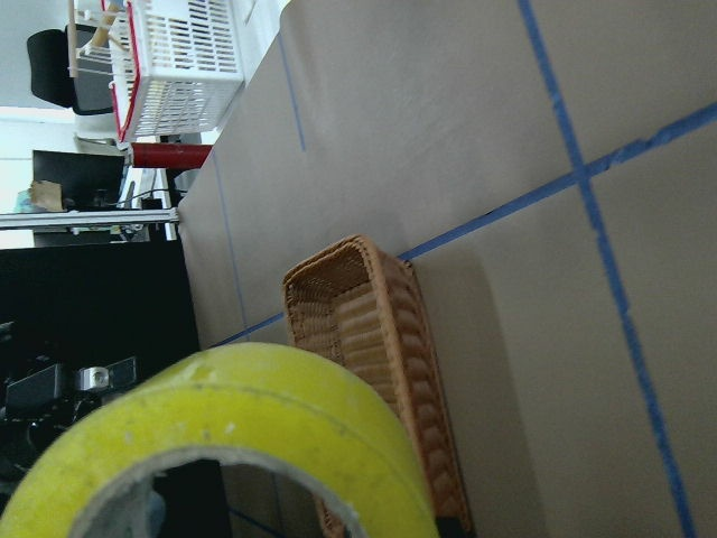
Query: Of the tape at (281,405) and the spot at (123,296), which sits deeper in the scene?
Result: The spot at (123,296)
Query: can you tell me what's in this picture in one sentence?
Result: a yellow ring that looks like a roll of tape is close to the camera, above a tan table marked with blue lines, with a wicker basket on it and some clutter in the background.
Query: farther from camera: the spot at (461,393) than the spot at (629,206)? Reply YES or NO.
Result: YES
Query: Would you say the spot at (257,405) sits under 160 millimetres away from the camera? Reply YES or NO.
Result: YES
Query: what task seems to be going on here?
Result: moving a yellow roll, maybe into the basket
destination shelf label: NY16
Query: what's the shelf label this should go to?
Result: NY16
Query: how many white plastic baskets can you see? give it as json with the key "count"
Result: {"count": 1}
